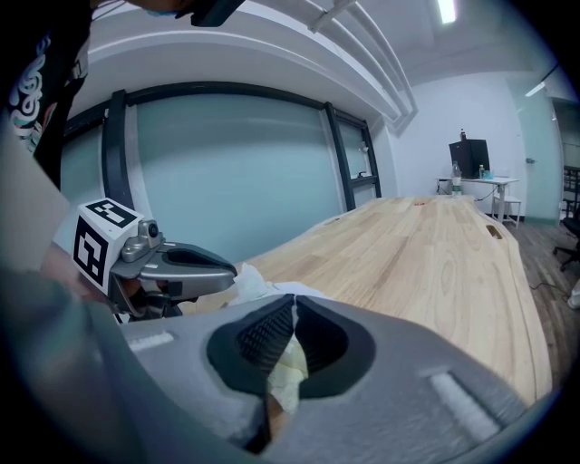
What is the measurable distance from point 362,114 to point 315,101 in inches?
32.75

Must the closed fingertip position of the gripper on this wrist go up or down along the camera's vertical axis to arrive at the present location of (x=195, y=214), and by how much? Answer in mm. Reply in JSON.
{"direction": "up", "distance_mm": 130}

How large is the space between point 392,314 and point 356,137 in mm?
2105

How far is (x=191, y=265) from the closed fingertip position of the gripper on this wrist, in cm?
11.1

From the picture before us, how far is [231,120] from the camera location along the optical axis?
712 millimetres

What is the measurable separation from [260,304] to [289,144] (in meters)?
1.146

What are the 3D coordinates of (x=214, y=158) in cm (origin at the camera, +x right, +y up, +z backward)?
(-46.9, 41.3, -69.1)

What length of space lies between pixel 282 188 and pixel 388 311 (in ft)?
3.088

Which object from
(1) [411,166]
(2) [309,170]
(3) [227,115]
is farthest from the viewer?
(1) [411,166]

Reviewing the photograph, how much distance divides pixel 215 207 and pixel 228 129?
509 mm

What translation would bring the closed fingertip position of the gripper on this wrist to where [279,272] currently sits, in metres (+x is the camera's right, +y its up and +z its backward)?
(-0.032, -0.067, -0.254)

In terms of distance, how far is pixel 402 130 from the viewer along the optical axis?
185.4 cm

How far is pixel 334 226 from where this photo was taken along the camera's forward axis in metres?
0.633

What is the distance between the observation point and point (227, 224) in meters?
0.773

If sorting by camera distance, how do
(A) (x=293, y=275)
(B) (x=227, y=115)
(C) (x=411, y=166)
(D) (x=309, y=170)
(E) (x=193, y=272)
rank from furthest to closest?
(C) (x=411, y=166) → (D) (x=309, y=170) → (B) (x=227, y=115) → (A) (x=293, y=275) → (E) (x=193, y=272)

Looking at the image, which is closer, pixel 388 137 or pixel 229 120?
pixel 229 120

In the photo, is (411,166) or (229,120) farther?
(411,166)

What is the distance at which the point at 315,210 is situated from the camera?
119.0 centimetres

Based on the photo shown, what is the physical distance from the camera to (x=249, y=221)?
0.854m

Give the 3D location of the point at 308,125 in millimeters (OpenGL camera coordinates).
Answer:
(132, 936, -1077)

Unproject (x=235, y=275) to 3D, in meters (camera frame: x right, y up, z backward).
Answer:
(-0.072, -0.058, -0.155)

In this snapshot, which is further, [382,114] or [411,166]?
[411,166]

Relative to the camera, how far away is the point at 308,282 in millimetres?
291

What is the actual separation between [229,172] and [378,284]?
2.891ft

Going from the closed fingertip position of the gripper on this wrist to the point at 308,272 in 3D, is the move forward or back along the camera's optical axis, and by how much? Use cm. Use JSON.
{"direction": "forward", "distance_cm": 22.1}

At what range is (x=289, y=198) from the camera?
3.352ft

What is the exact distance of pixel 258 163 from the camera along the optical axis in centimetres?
85.7
